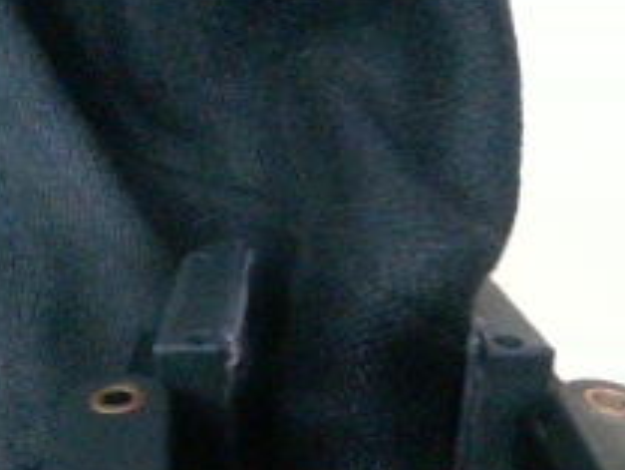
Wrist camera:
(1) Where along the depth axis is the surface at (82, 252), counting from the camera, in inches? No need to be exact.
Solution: 4 in
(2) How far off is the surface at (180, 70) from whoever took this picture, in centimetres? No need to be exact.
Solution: 10 cm
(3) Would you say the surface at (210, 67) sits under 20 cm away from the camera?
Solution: Yes
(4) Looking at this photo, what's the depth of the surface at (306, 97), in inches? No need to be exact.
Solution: 4 in
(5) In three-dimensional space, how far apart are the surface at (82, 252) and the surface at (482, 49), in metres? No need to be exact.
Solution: 0.07 m
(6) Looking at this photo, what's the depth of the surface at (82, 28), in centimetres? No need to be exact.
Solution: 11 cm
